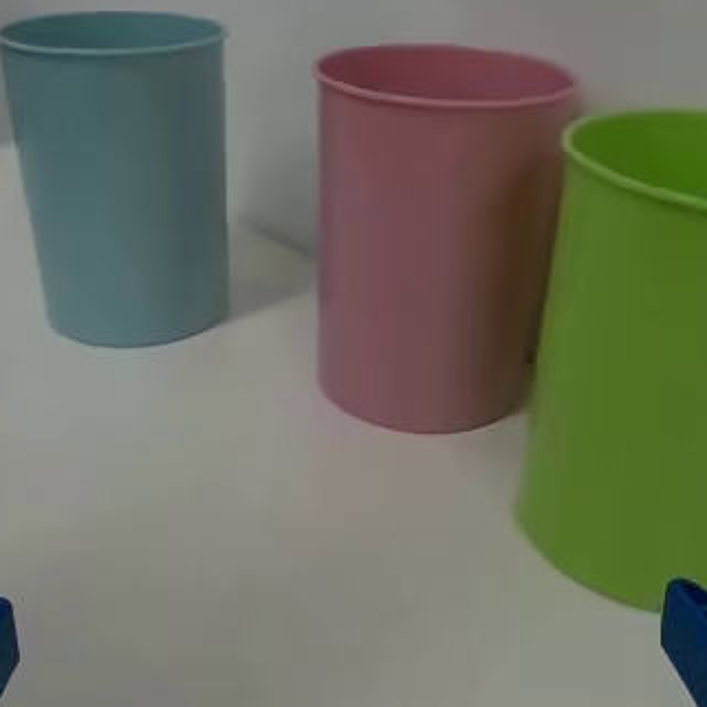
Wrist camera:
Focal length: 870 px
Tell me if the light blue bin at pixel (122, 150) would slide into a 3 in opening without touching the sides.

no

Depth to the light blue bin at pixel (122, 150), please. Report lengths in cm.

58.4 cm

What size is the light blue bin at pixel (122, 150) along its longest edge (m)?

0.256 m

